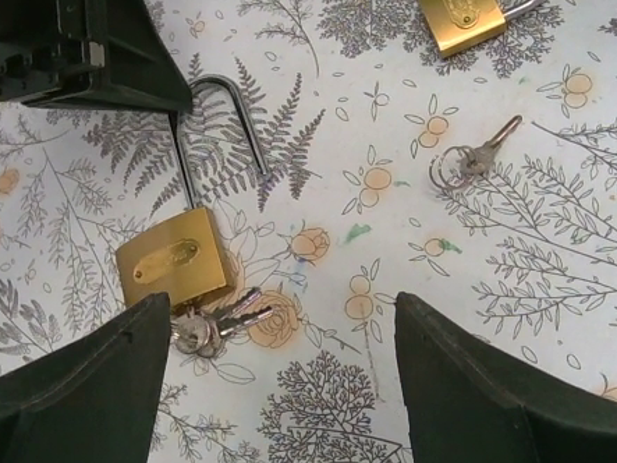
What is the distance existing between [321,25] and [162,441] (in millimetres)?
228

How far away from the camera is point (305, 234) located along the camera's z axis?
263mm

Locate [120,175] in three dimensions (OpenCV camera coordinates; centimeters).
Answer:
(-11.0, -3.3, 31.6)

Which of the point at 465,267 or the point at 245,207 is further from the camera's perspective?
the point at 245,207

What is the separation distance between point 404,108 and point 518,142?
0.055 meters

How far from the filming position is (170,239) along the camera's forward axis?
0.271 meters

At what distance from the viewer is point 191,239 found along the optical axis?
268 mm

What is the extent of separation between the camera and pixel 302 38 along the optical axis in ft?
0.981

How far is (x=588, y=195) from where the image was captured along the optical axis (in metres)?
0.225

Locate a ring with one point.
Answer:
(450,169)

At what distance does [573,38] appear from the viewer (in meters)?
0.247

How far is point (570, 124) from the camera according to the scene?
0.236 metres

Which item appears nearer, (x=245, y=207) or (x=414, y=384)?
(x=414, y=384)

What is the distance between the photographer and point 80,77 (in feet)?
0.746

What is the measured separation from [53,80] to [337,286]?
0.494ft

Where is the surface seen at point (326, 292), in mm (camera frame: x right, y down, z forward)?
(8, 28, 251)

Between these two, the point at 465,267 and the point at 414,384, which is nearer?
the point at 414,384

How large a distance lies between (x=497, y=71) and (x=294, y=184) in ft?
0.354

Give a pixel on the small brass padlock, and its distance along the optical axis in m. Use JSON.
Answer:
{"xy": [474, 9], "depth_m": 0.254}

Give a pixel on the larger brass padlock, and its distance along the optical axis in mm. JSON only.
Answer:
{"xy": [170, 260], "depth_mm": 267}
